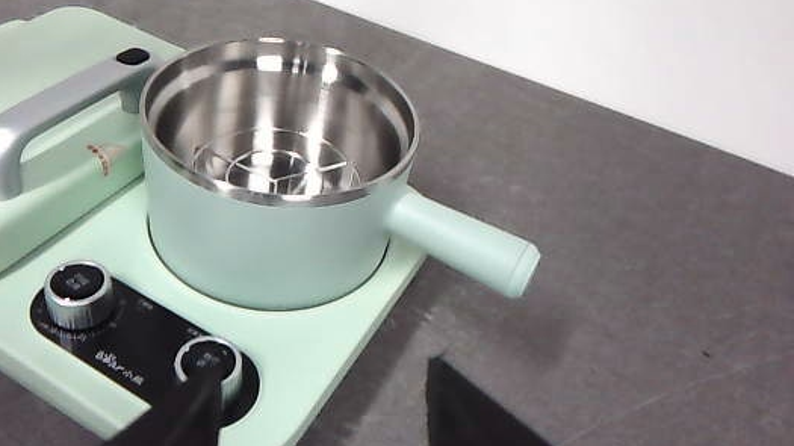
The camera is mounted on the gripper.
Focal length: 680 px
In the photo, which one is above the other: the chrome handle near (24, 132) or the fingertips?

In the photo, the chrome handle near (24, 132) is above the fingertips.

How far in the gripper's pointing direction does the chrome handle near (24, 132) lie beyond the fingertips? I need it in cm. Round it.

The remaining forward travel before the fingers are even with the chrome handle near (24, 132) is 26 centimeters.

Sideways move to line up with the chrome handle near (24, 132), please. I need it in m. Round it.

The horizontal offset in the image from the tool tip to the chrome handle near (24, 132) is 0.16 meters left.

